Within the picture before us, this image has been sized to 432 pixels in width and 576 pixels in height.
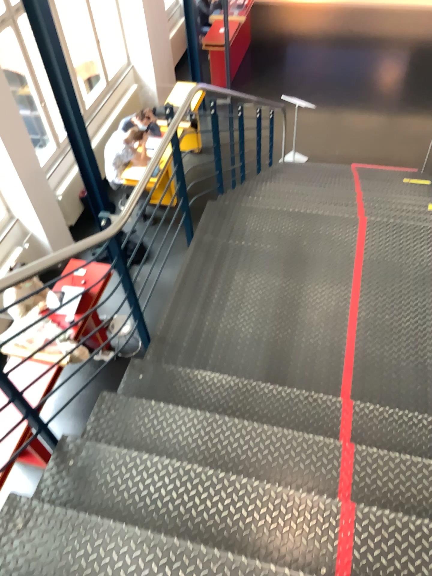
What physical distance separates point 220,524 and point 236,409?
26.5 inches

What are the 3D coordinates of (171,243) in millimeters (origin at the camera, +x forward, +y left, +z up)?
(3145, 288, 255)

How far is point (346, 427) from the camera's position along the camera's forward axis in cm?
176

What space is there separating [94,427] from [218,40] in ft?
10.6

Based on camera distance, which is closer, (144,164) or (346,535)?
(346,535)

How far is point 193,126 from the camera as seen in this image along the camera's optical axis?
11.3 ft

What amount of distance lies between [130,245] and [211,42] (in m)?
2.32

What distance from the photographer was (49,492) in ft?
5.73

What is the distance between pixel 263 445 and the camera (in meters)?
2.05

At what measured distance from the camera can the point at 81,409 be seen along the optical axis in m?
2.19

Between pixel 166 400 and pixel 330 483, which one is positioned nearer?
pixel 330 483

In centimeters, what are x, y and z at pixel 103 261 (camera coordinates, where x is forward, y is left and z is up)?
(229, 53, 10)

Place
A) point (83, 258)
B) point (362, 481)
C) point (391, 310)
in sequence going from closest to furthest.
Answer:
point (362, 481) < point (83, 258) < point (391, 310)

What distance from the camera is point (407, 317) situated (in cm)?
279

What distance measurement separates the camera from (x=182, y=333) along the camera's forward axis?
2.84 meters

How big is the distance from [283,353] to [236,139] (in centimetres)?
231

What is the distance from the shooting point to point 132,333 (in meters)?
2.62

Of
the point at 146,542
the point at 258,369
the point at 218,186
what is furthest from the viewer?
the point at 218,186

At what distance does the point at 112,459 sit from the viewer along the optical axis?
1.89 meters

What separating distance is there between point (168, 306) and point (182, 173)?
2.95 feet

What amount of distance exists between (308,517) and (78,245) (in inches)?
50.3

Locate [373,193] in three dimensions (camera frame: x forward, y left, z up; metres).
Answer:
(4.28, -1.41, 0.79)

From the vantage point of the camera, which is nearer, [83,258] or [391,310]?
[83,258]
